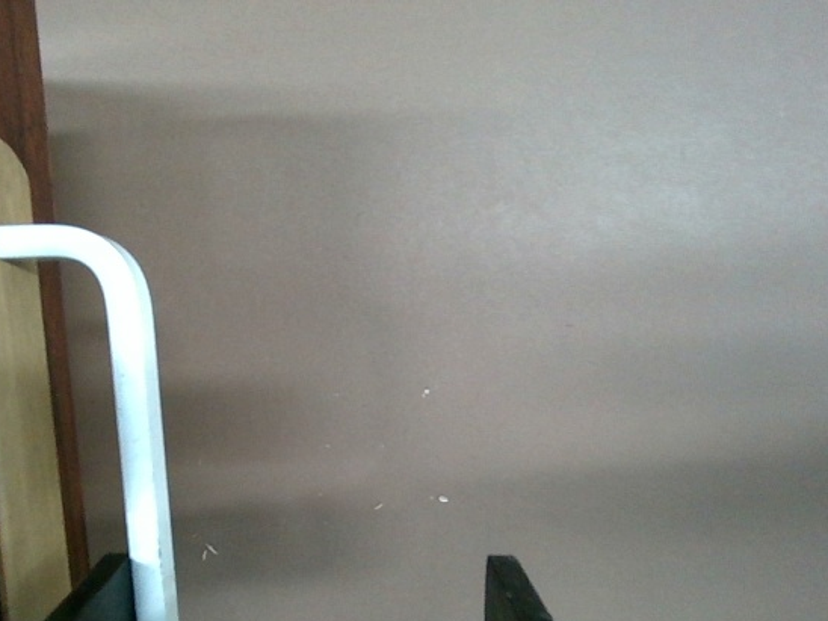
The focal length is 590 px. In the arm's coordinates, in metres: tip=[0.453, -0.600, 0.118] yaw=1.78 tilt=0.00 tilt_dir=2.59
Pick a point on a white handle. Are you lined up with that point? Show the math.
White handle: pixel (142, 455)
Where the gripper would land: (329, 471)
Offset right in the image ≈ -0.038 m
Offset up in the image ≈ 0.045 m
Image right, in the arm's axes = (cos(yaw), sin(yaw)) = (cos(1.78), sin(1.78)) = (-0.208, 0.978)
Image up, in the arm's axes = (-sin(yaw), cos(yaw)) = (-0.978, -0.208)
Move = offset right × image right + offset up × image up = -0.038 × (-0.208, 0.978) + 0.045 × (-0.978, -0.208) = (-0.036, -0.047) m
New position = tip + move = (0.453, -0.600) + (-0.036, -0.047) = (0.417, -0.647) m
Distance to move = √((-0.036)² + (-0.047)²) = 0.059 m
Lined up (within 0.02 m)? 0.059 ≥ 0.02, so no
